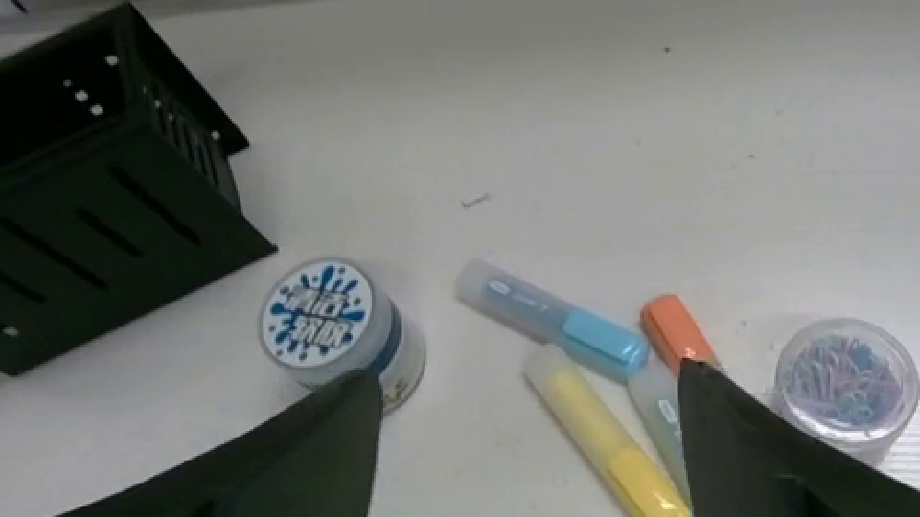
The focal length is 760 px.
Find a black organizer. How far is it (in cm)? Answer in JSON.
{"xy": [89, 205], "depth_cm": 39.9}
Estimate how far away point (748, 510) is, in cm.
9.8
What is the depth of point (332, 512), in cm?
11.7
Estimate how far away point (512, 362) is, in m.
0.418
